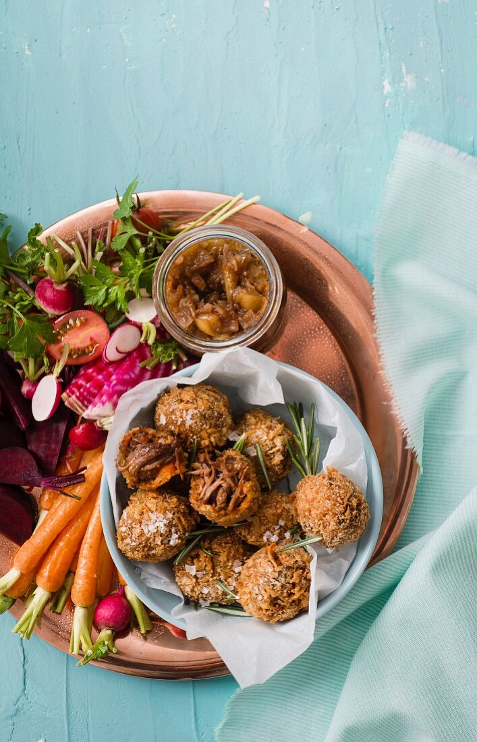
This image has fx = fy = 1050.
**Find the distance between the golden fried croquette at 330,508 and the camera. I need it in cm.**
61.5 cm

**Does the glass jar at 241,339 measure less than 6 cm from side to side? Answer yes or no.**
No

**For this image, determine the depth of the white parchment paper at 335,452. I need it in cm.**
65.0 cm

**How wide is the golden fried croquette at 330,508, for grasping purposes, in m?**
0.048 m

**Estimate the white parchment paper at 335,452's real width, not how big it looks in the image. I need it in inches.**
8.1 in

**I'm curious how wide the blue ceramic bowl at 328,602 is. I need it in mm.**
173 mm

